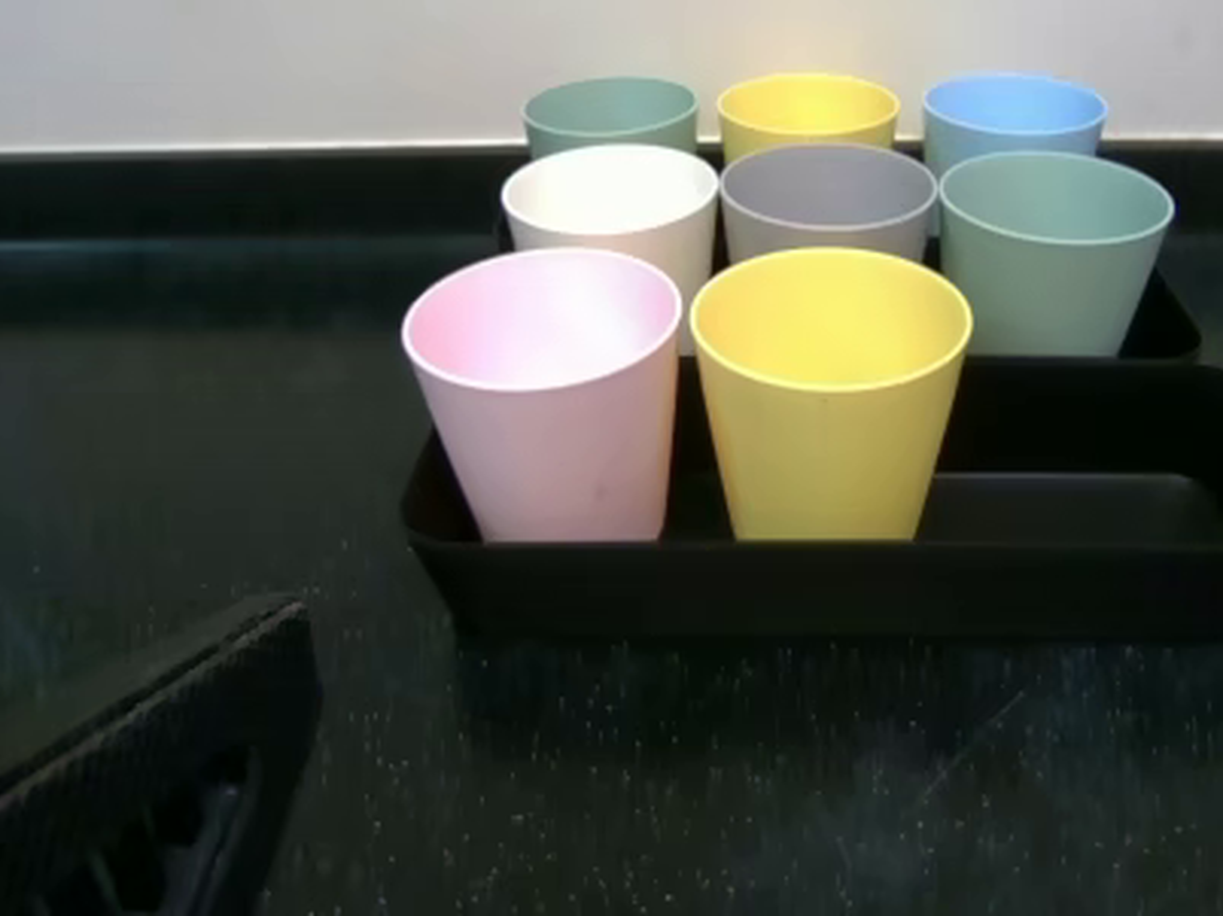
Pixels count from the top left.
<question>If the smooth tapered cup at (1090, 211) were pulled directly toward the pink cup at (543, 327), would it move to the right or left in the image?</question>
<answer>Left</answer>
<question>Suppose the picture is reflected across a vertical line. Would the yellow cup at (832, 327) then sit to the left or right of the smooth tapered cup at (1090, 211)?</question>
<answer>Right</answer>
